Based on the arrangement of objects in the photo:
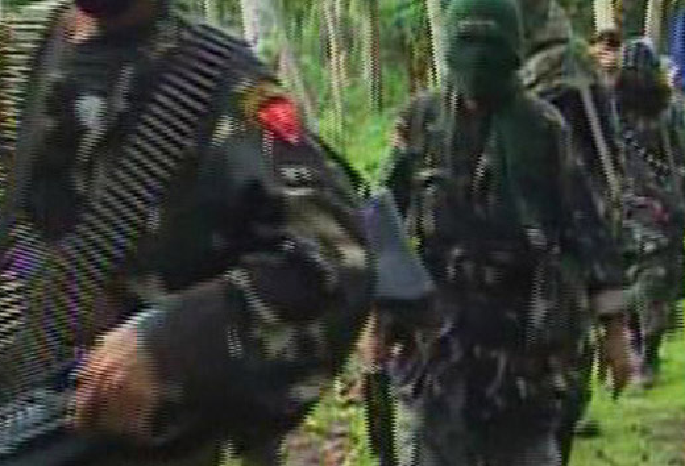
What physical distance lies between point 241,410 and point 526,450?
9.06 ft

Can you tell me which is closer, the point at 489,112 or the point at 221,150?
the point at 221,150

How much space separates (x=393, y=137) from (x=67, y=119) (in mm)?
2658

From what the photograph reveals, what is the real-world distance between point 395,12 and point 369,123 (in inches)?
76.8

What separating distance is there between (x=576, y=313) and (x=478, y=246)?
320mm

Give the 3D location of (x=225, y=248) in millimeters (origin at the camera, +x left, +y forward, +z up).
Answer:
(160, 2693, -21)

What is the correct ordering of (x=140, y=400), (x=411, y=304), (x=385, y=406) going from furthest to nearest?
1. (x=385, y=406)
2. (x=411, y=304)
3. (x=140, y=400)

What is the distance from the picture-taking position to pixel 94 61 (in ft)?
8.96

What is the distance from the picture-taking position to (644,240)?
8.80 m

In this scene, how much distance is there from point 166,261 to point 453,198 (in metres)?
2.53

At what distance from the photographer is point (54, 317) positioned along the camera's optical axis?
270 cm

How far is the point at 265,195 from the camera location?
2652 millimetres

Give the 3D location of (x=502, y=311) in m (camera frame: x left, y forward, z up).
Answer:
(-0.42, 5.19, -0.21)

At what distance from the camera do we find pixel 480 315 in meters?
5.18

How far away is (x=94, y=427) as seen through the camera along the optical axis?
251 centimetres

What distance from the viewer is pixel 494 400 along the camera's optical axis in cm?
518

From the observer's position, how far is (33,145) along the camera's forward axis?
2699 mm

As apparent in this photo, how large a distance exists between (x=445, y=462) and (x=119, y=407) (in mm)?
2776

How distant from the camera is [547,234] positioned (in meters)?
5.11

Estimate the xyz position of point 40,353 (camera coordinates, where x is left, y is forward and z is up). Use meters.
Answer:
(0.42, 2.71, -0.17)

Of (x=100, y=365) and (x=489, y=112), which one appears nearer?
(x=100, y=365)

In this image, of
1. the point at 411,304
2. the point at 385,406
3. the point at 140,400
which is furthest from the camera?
the point at 385,406
